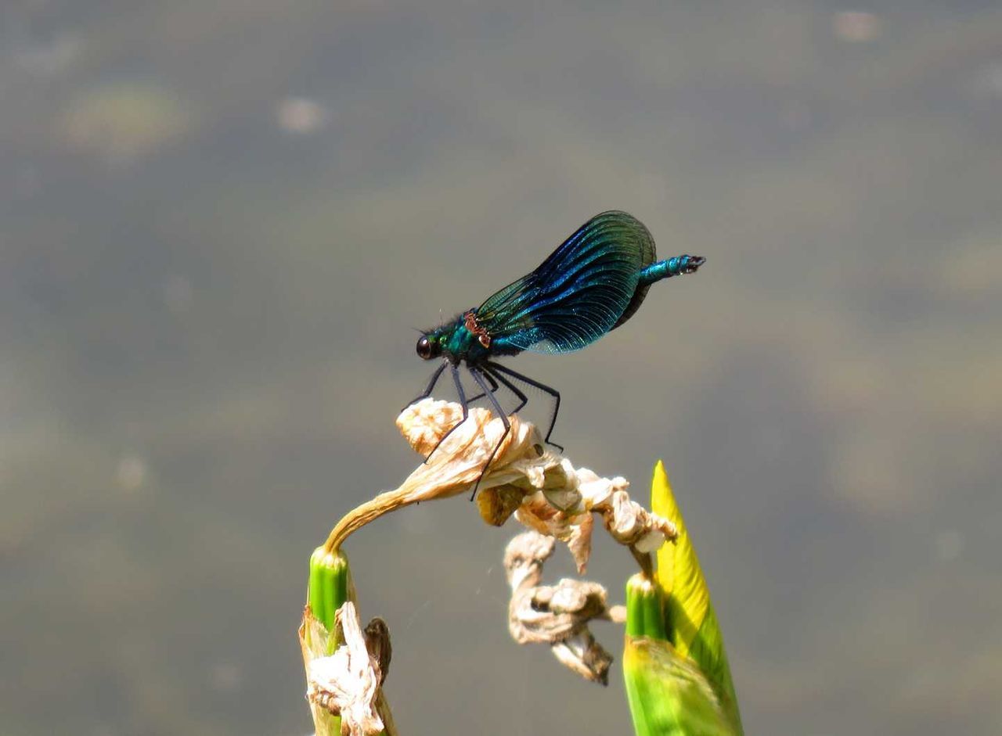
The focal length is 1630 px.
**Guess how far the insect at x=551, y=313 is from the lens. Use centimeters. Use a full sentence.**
The distance between the lens and the insect at x=551, y=313 is 27.3cm.

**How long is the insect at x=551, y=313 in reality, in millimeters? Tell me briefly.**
The length of the insect at x=551, y=313 is about 48mm.

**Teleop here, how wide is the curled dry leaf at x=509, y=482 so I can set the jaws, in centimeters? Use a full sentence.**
From the image, the width of the curled dry leaf at x=509, y=482 is estimated at 1.4cm.

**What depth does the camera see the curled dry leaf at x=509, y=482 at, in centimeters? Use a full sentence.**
The curled dry leaf at x=509, y=482 is at a depth of 22.1cm.

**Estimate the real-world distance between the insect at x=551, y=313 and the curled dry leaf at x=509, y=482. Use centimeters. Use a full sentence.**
Taking depth into account, the insect at x=551, y=313 and the curled dry leaf at x=509, y=482 are 5.8cm apart.

